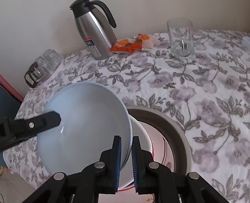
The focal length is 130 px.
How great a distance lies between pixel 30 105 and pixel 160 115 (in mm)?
663

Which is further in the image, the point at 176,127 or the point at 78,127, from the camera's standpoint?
the point at 176,127

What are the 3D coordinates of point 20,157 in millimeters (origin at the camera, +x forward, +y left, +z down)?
(398, 455, 237)

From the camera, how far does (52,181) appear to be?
5.6 centimetres

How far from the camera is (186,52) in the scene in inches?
14.30

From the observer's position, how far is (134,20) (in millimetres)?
507

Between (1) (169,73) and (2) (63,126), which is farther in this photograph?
(1) (169,73)

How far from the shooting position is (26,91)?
1202 mm

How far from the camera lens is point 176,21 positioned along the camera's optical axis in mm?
327

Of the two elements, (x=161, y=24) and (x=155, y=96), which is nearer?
(x=155, y=96)

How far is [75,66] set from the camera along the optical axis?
590 mm

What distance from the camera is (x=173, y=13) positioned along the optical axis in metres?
0.44

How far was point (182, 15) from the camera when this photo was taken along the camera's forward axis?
438mm

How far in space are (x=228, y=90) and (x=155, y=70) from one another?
0.738 ft

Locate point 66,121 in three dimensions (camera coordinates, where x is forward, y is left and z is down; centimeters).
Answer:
(15.7, 7.6, 2.5)

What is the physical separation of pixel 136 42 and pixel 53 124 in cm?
41.8

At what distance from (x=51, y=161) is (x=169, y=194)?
13.7 cm
